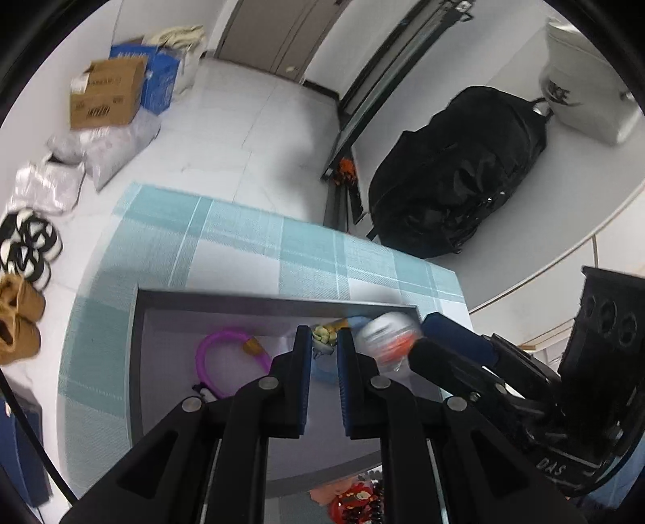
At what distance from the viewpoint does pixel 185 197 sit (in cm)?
19.5

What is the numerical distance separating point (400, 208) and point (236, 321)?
436 mm

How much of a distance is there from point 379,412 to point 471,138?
0.469 m

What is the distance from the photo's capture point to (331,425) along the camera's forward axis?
0.510ft

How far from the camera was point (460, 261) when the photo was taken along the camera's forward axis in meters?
0.497

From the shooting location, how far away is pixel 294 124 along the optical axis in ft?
4.092

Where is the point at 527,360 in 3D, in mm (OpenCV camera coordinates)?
(143, 60, 121)

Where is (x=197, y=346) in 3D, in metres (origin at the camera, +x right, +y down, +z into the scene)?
(-0.082, 0.047, 0.144)

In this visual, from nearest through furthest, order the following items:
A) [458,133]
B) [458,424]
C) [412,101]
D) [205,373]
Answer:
[458,424] < [205,373] < [458,133] < [412,101]

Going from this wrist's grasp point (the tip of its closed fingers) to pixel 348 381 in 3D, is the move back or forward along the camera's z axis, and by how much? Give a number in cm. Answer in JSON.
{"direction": "back", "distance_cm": 5.2}

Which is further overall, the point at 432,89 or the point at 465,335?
the point at 432,89

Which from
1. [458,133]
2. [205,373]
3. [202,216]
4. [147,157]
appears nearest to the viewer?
[205,373]

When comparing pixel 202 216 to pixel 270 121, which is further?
pixel 270 121

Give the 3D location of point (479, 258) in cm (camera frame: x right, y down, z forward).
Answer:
(33.4, -3.5, 45.0)

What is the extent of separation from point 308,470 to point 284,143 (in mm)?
1246

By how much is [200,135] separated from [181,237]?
969mm

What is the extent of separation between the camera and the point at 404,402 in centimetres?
6.7

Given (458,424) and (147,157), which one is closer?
(458,424)

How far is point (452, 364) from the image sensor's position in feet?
0.316

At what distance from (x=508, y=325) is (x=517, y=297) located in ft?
0.750

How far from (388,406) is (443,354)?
50 mm

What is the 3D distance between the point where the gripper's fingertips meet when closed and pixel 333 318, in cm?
3.3

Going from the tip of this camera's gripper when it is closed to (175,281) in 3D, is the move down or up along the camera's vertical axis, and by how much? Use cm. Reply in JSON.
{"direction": "up", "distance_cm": 3.0}

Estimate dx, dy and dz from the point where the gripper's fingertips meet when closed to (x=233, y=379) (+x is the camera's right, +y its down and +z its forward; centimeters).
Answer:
(-5.7, 3.3, 1.4)

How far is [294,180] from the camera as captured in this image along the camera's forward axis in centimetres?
96.9

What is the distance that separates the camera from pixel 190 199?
197 millimetres

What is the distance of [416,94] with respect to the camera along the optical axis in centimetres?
76.7
